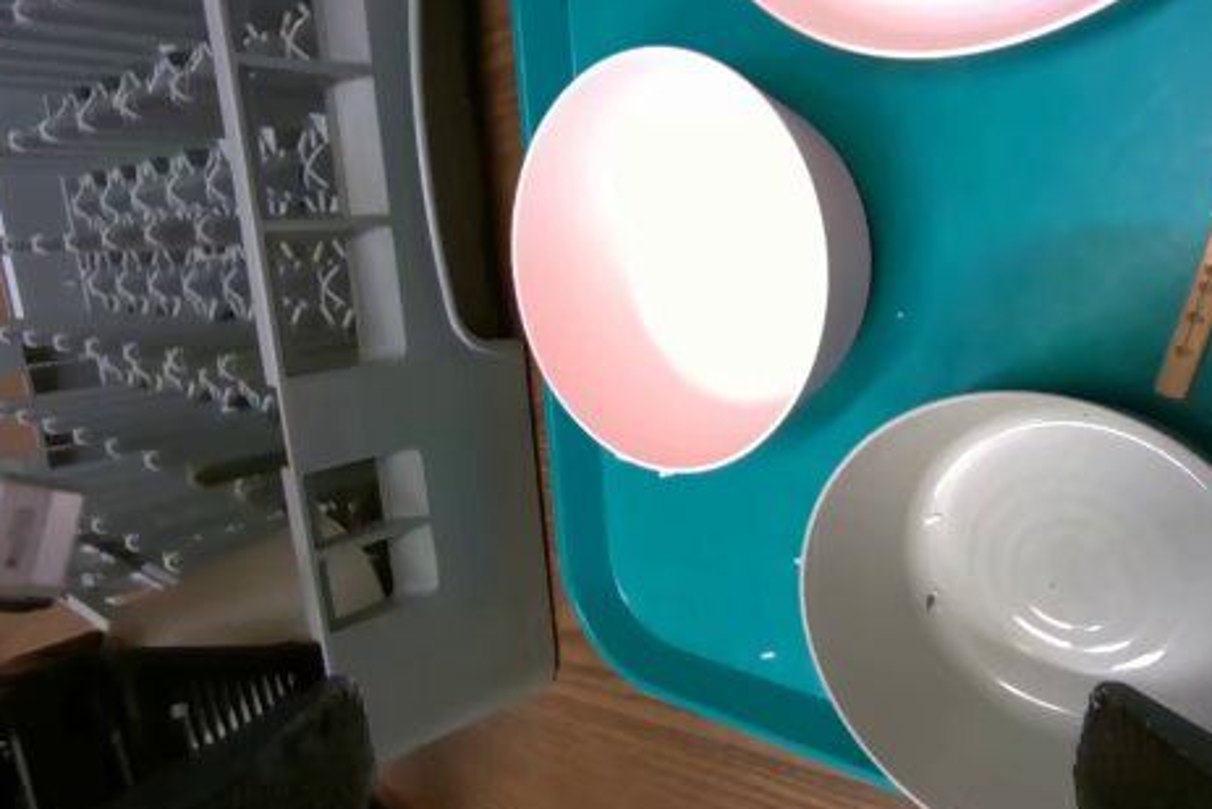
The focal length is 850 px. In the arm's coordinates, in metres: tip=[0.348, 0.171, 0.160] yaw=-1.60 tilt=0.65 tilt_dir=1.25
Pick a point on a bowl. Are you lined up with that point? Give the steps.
Bowl: pixel (689, 221)
Spot straight below the gripper: (1085, 428)
Error right in the picture: about -0.130 m
Error up in the picture: about 0.049 m
Picture right, in the arm's axes = (cos(yaw), sin(yaw)) = (cos(-1.60), sin(-1.60)) = (-0.029, -1.000)
Picture up, in the arm's axes = (-sin(yaw), cos(yaw)) = (1.000, -0.029)
Move = error right * picture right + error up * picture up = -0.130 * (-0.029, -1.000) + 0.049 * (1.000, -0.029) = (0.053, 0.129) m
New position = tip + move = (0.348, 0.171) + (0.053, 0.129) = (0.401, 0.300) m
Distance to move = sqrt(0.053^2 + 0.129^2) = 0.139 m
Lined up (within 0.02 m)? 0.139 >= 0.02, so no
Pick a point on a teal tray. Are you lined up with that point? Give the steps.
Teal tray: pixel (1037, 155)
Spot straight below the gripper: (1085, 428)
Error right in the picture: about -0.020 m
Error up in the picture: about 0.068 m
Picture right, in the arm's axes = (cos(yaw), sin(yaw)) = (cos(-1.60), sin(-1.60)) = (-0.029, -1.000)
Picture up, in the arm's axes = (-sin(yaw), cos(yaw)) = (1.000, -0.029)
Move = error right * picture right + error up * picture up = -0.020 * (-0.029, -1.000) + 0.068 * (1.000, -0.029) = (0.069, 0.018) m
New position = tip + move = (0.348, 0.171) + (0.069, 0.018) = (0.417, 0.189) m
Distance to move = sqrt(0.069^2 + 0.018^2) = 0.071 m
Lined up (within 0.02 m)? 0.071 >= 0.02, so no
